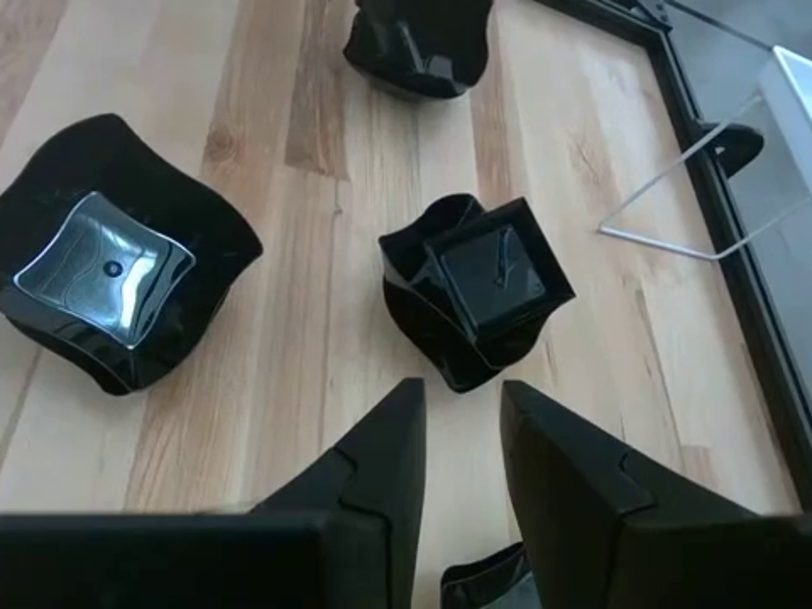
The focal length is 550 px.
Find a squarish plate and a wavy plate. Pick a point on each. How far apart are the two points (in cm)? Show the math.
Squarish plate: at (479, 301), depth ≈ 29.6 cm
Wavy plate: at (98, 288), depth ≈ 23.3 cm
Difference across the image ≈ 16.9 cm
Depth difference = 29.6 - 23.3 = 6.3 cm
Distance = √(difference across the image² + depth difference²) = √(16.9² + 6.3²) = 18.0 cm
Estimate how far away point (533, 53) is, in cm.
49.0
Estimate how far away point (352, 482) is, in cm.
6.5
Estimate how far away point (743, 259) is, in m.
0.442
